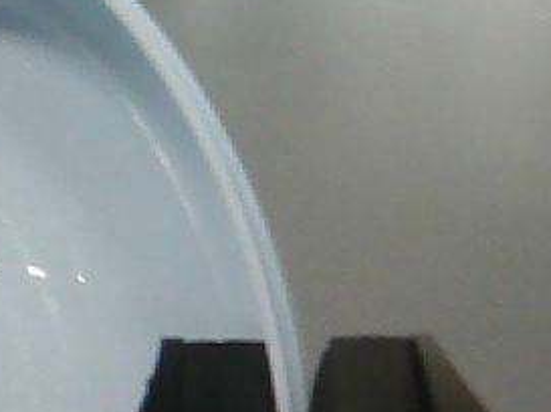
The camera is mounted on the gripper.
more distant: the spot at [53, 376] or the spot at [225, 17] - The spot at [225, 17]
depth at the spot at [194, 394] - 0.11 metres
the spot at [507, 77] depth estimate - 2.28 metres
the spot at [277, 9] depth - 2.76 metres
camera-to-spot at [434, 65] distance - 2.37 metres
